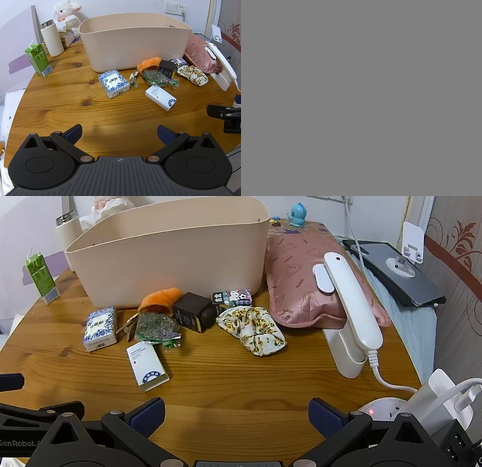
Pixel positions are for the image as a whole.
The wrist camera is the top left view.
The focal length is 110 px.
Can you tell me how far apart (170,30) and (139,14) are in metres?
0.204

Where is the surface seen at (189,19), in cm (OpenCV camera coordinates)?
(48.7, -55.9, 55.8)

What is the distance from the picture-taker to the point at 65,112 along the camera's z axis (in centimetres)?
22.8

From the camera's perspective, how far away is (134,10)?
20.83 inches

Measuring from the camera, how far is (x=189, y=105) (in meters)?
0.218

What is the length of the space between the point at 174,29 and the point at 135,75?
0.150 m

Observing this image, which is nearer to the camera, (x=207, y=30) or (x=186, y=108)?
(x=186, y=108)

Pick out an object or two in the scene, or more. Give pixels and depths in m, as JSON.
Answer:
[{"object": "white box", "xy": [160, 97], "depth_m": 0.217}, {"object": "blue-and-white box", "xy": [114, 82], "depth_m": 0.238}, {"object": "floral scrunchie", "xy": [192, 74], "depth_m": 0.250}, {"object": "wooden table", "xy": [61, 108], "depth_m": 0.235}, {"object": "black box", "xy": [167, 69], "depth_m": 0.252}, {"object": "herb sachet", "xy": [155, 77], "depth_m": 0.232}]

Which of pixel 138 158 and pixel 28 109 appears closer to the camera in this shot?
pixel 138 158

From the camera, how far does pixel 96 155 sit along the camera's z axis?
17.0 cm

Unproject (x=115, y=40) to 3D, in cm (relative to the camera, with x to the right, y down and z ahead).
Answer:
(-1.1, -11.9, 21.5)

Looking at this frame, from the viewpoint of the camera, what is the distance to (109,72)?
10.31 inches

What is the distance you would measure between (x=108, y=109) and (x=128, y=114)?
4.2cm

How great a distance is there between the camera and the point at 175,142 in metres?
0.076

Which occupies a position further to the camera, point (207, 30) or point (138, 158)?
point (207, 30)

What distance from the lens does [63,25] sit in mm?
396

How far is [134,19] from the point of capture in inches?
13.80

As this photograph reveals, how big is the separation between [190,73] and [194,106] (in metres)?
0.097
